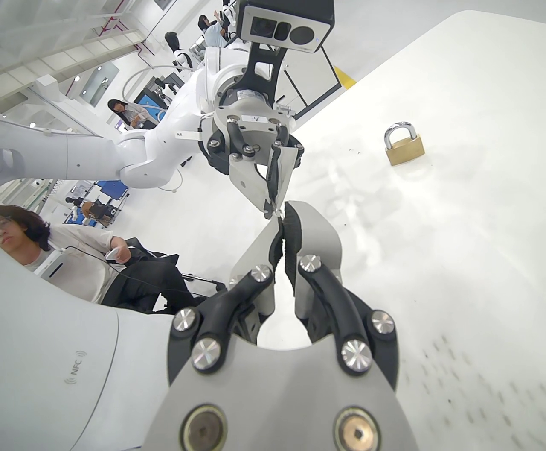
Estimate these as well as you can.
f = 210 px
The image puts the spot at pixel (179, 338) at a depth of 7 cm.
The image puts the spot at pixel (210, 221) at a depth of 216 cm.
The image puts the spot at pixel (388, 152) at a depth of 28 cm.
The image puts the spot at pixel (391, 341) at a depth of 7 cm.
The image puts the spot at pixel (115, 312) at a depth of 32 cm.
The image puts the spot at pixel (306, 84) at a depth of 176 cm.
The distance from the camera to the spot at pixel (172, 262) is 127 cm.
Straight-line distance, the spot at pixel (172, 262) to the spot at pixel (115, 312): 104 cm.
